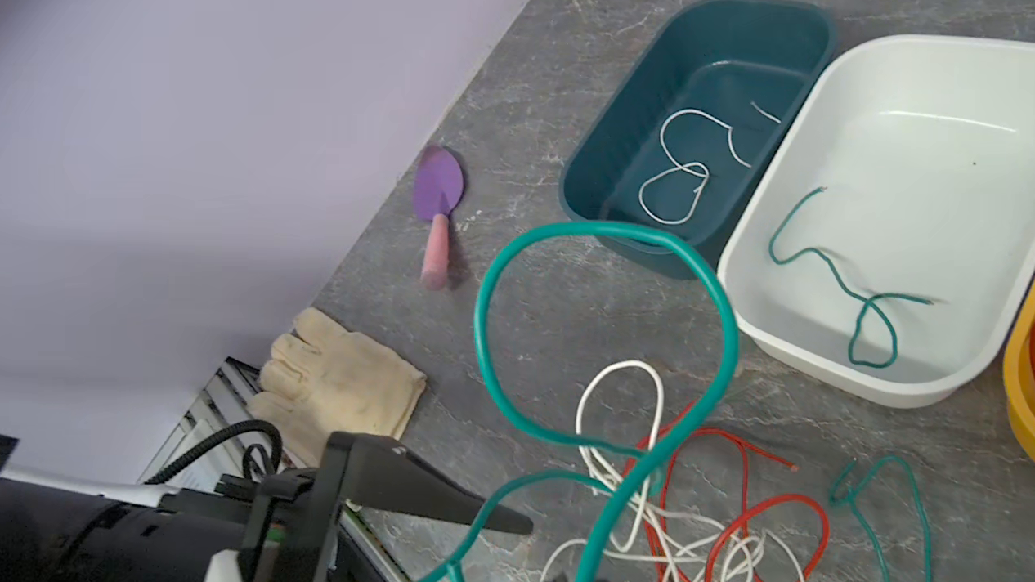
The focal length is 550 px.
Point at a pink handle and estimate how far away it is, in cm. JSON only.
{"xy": [433, 275], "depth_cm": 55.9}
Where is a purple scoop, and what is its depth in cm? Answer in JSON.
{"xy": [439, 176], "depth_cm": 66.8}
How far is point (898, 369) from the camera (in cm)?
36.5
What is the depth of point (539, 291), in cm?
53.3
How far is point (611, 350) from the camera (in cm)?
46.9
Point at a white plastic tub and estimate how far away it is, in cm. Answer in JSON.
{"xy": [940, 132], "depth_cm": 42.0}
